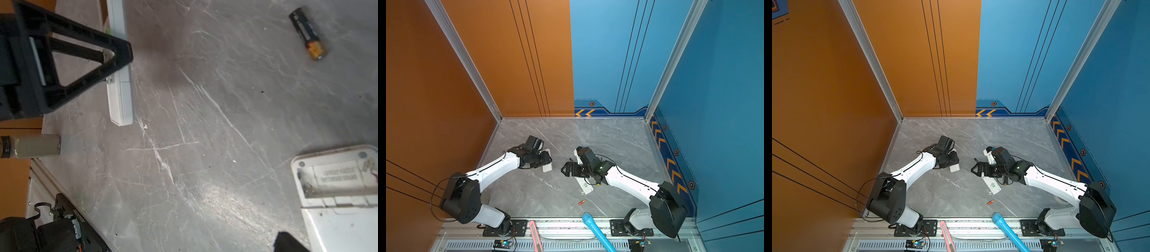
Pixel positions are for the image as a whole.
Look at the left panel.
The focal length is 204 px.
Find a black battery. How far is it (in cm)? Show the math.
Location: (307, 33)
Opposite edges: (294, 10), (320, 58)
Size in the image = sqrt((320 - 294)^2 + (58 - 10)^2) = 55 px
Actual size ≈ 4.3 cm
Depth = focal length * actual size / size in the image = 204 * 4.3 / 55 = 15.9 cm
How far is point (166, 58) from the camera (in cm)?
26.9
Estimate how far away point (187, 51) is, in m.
0.25
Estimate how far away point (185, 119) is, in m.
0.25
